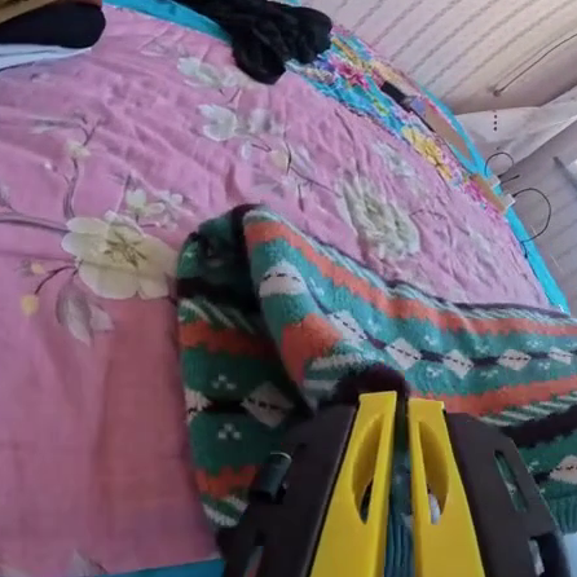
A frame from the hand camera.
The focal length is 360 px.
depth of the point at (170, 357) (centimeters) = 27
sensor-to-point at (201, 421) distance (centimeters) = 24
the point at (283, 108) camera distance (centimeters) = 62
